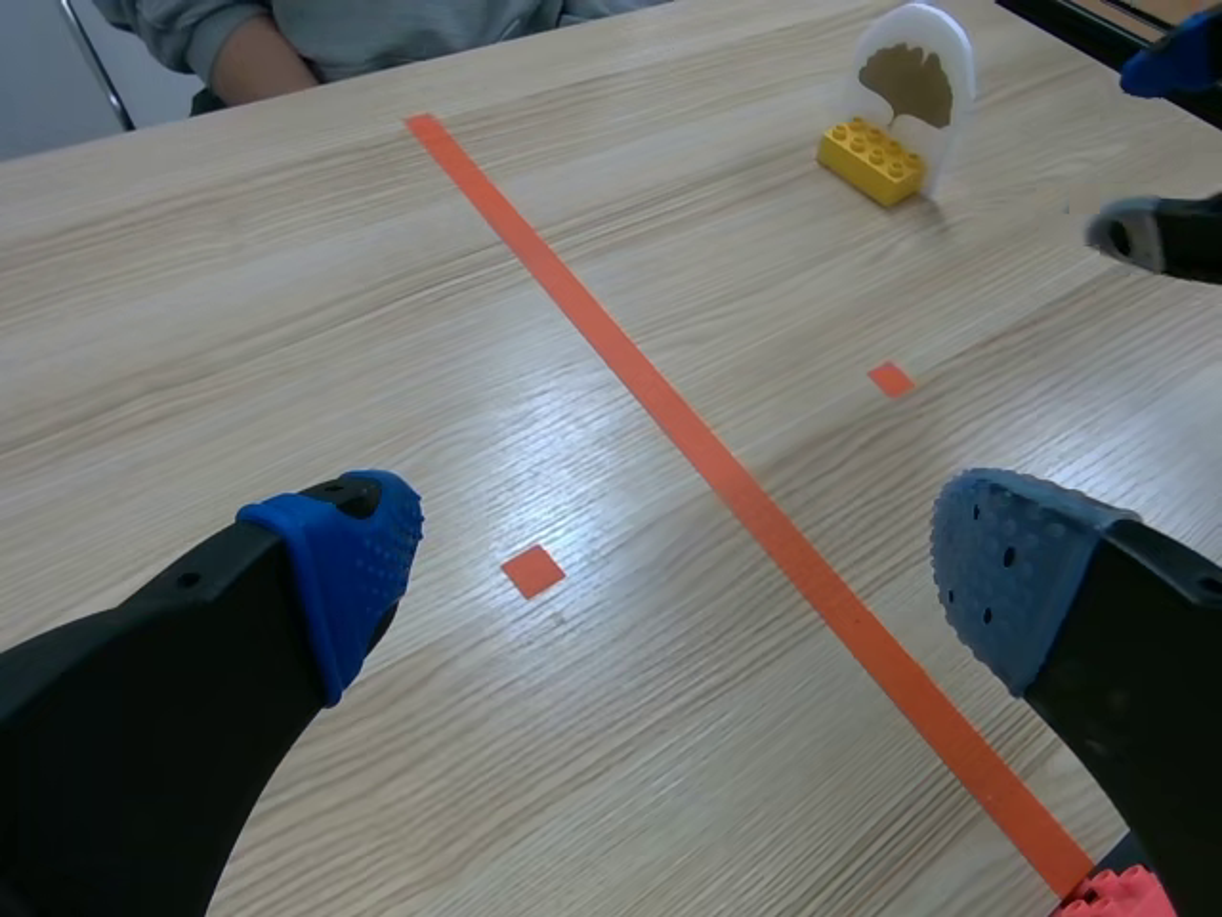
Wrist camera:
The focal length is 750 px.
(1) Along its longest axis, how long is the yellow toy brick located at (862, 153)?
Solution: The longest side of the yellow toy brick located at (862, 153) is approximately 7.1 cm.
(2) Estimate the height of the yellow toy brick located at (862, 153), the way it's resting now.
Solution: As it sits, the yellow toy brick located at (862, 153) is 2.2 cm tall.
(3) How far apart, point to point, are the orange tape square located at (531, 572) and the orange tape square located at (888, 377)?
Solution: The estimated distance from the orange tape square located at (888, 377) to the orange tape square located at (531, 572) is 21.8 cm.
